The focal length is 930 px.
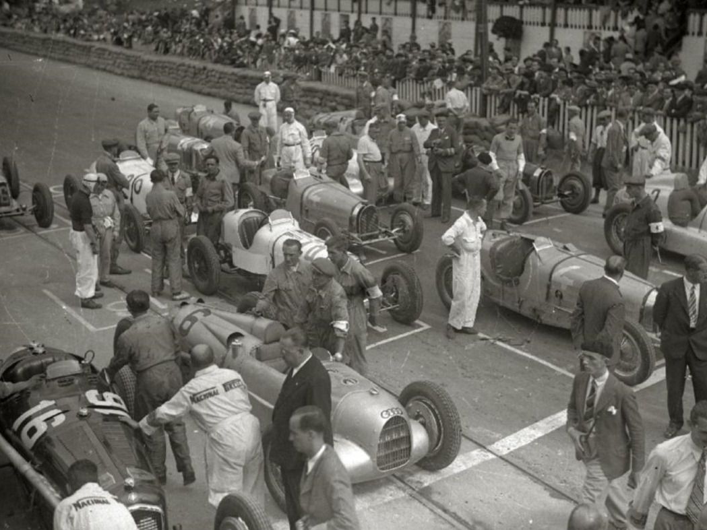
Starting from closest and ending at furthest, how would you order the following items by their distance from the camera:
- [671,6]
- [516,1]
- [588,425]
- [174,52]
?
[588,425], [671,6], [516,1], [174,52]

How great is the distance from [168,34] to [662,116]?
1008 inches

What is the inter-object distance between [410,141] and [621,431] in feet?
34.6

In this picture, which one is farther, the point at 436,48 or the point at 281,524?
the point at 436,48

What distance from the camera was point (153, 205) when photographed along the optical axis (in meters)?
12.4

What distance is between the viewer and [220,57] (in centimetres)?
3535

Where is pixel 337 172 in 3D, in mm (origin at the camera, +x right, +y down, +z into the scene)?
(-284, -1633, 16412)

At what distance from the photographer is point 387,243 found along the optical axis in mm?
15346

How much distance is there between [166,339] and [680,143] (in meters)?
14.0

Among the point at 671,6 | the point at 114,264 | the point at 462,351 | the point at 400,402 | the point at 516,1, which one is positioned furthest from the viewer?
the point at 516,1

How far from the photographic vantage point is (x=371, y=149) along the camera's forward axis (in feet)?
53.0

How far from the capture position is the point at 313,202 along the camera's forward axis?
14744 millimetres

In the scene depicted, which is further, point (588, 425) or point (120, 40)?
point (120, 40)

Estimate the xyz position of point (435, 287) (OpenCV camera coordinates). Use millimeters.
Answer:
(1171, 329, 13400)

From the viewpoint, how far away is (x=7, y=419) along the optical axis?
787cm

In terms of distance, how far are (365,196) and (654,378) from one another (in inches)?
286

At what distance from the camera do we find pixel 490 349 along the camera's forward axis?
1132cm

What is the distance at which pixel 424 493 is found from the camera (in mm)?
8047

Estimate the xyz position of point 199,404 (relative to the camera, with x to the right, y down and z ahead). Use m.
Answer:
(-1.18, 1.07, 7.18)

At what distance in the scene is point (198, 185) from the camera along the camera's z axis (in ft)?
49.7

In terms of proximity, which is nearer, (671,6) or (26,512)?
(26,512)

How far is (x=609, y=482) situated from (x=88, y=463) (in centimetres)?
375

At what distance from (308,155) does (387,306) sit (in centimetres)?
651
